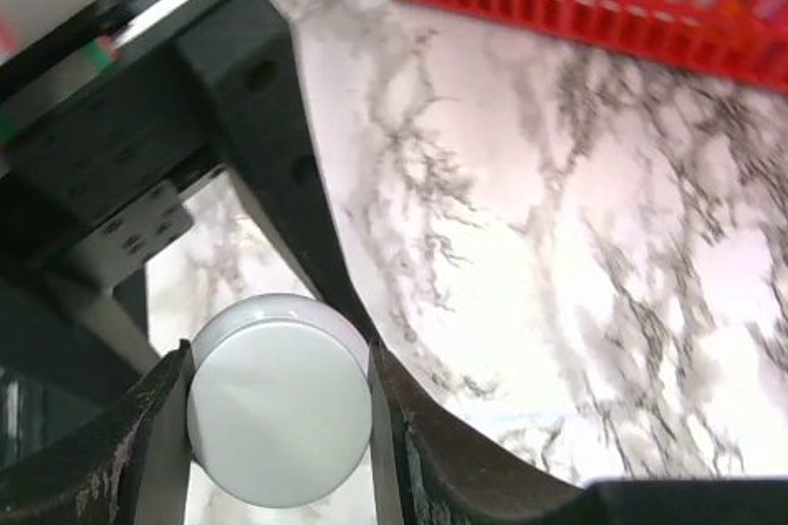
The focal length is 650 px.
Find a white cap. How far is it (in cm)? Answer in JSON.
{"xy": [278, 394], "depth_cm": 13.2}
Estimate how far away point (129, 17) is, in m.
0.130
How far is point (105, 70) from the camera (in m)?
0.124
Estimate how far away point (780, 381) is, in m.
0.345
